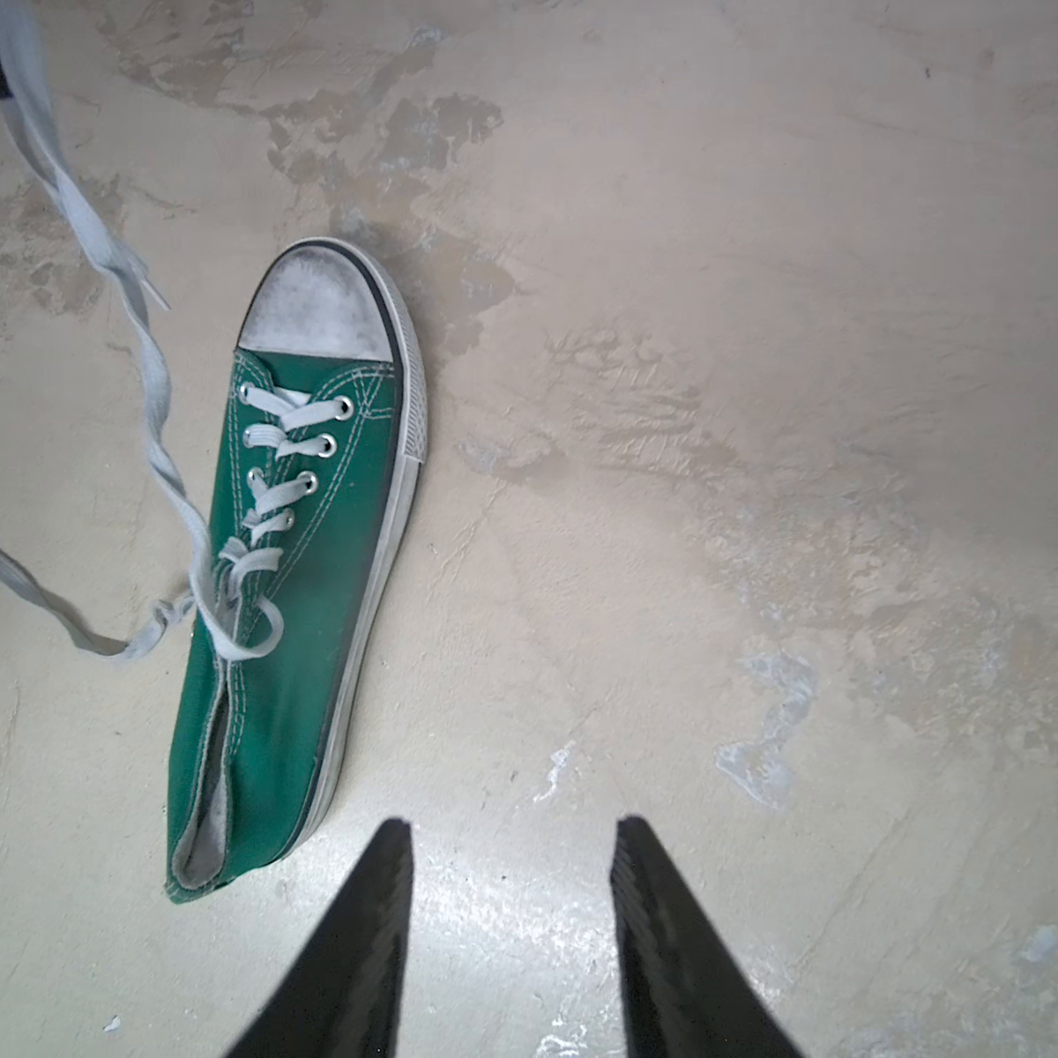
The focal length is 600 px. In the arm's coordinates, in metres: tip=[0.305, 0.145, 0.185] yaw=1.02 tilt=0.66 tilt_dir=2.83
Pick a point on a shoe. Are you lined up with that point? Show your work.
Shoe: pixel (325, 424)
Where the gripper would land if lowered straight down: (578, 714)
Offset right in the picture ~ -0.103 m
Offset up in the picture ~ 0.116 m
Picture right, in the arm's axes = (cos(yaw), sin(yaw)) = (cos(1.02), sin(1.02)) = (0.523, 0.852)
Picture up, in the arm's axes = (-sin(yaw), cos(yaw)) = (-0.852, 0.523)
Move = offset right * picture right + offset up * picture up = -0.103 * (0.523, 0.852) + 0.116 * (-0.852, 0.523) = (-0.153, -0.027) m
Target = tip + move = (0.305, 0.145) + (-0.153, -0.027) = (0.152, 0.118) m
Length of the move = sqrt((-0.153)**2 + (-0.027)**2) = 0.155 m
Lined up (within 0.02 m)? 0.155 >= 0.02, so no
